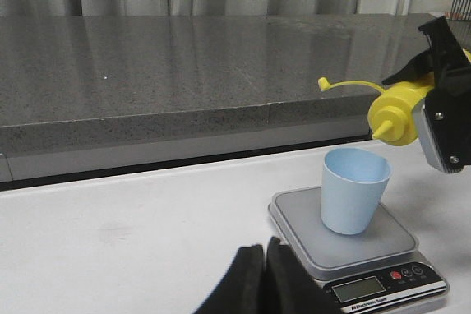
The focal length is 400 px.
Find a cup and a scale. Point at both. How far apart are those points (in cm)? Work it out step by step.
Cup: at (357, 174), depth ≈ 48.3 cm
Scale: at (373, 271), depth ≈ 45.0 cm
Offset in the image plane ≈ 10.9 cm
Depth offset = 48.3 - 45.0 = 3.3 cm
Distance = sqrt(offset in the image plane^2 + depth offset^2) = sqrt(10.9^2 + 3.3^2) = 11.4 cm
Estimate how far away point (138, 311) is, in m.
0.409
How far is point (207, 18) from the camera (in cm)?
109.7
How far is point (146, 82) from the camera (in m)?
0.669
